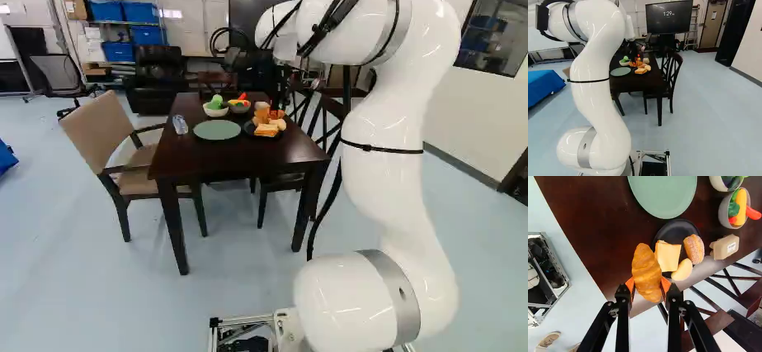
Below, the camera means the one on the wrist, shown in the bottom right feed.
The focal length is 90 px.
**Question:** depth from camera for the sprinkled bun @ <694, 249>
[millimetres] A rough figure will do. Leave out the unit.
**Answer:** 353

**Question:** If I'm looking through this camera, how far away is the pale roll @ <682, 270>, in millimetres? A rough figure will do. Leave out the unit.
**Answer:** 373

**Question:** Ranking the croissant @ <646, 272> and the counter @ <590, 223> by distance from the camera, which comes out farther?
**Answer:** counter

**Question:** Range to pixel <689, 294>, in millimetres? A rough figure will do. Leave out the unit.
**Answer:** 1569

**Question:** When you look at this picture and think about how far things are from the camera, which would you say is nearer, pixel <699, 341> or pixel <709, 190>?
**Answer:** pixel <699, 341>

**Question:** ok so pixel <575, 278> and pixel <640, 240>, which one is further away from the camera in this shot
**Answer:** pixel <575, 278>

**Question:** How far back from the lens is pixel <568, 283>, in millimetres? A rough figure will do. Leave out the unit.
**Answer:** 905

